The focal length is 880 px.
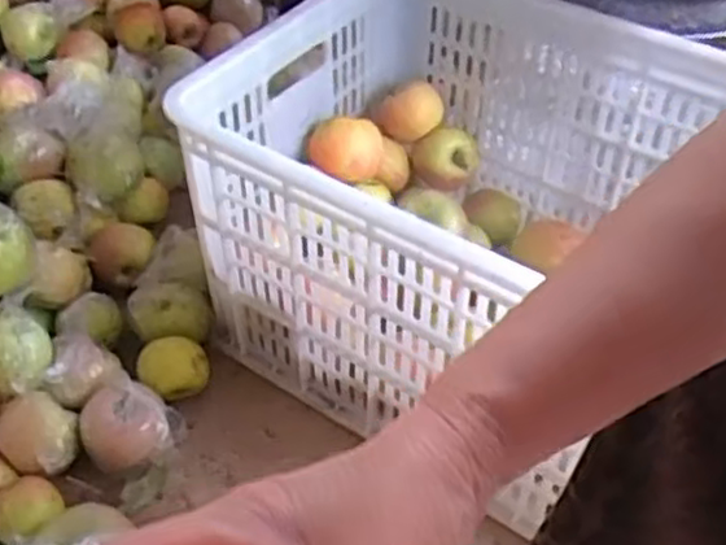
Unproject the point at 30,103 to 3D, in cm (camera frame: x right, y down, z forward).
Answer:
(-36.5, -18.5, 96.1)

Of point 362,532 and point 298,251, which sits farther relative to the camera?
point 298,251

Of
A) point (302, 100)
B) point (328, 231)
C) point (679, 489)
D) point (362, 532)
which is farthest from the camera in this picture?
point (302, 100)

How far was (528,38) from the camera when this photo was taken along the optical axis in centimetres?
86.5

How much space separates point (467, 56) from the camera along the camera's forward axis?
35.98 inches

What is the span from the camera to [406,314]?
70.7 cm

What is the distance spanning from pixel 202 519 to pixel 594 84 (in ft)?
2.273

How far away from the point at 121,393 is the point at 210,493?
126 mm

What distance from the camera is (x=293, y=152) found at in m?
0.904

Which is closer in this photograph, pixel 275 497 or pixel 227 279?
pixel 275 497

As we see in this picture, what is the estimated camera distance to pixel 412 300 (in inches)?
27.38

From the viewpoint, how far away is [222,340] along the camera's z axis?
2.936 feet

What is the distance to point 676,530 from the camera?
41.6cm

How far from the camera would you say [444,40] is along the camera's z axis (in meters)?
0.912

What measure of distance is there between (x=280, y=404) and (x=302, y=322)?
0.116 m

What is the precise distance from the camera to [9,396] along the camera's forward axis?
79.0 cm

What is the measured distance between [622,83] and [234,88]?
1.182 feet

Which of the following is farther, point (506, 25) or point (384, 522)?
point (506, 25)

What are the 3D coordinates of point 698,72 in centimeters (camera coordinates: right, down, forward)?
(29.4, -17.6, 78.4)

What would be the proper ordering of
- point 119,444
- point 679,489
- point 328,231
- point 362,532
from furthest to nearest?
point 119,444 → point 328,231 → point 679,489 → point 362,532

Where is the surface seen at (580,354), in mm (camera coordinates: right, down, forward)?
(74, 28, 304)

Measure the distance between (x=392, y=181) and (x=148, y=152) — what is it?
31.4 centimetres

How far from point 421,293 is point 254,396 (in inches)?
10.56
